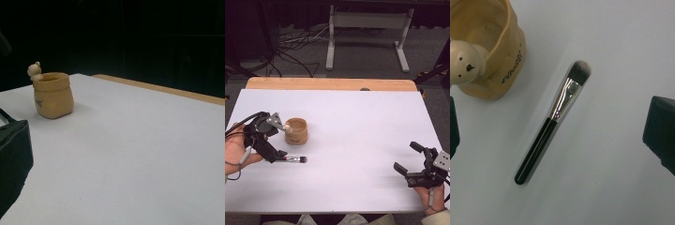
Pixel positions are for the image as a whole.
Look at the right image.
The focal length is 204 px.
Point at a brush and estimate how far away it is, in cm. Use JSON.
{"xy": [550, 123], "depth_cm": 20.4}
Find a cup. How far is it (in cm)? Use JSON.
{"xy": [473, 48], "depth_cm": 13.0}
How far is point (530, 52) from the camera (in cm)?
22.1
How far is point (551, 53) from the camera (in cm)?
21.8
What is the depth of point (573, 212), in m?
0.203
